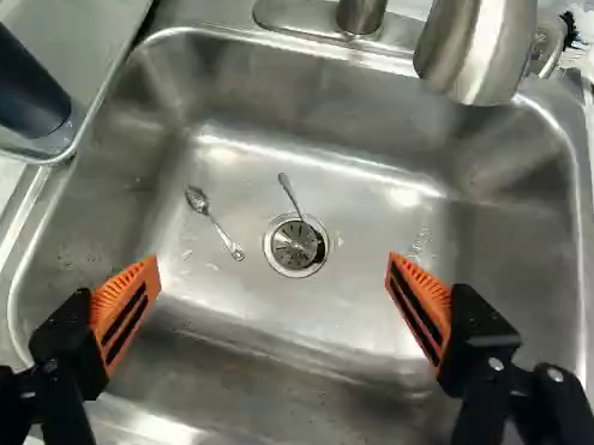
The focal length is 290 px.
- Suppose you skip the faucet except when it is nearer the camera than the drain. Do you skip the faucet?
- no
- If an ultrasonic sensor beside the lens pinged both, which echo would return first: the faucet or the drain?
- the faucet
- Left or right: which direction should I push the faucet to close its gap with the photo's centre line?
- left
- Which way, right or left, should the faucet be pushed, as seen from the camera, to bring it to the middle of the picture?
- left
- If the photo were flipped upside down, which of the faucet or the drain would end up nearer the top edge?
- the drain
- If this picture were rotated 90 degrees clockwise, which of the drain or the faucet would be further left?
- the drain
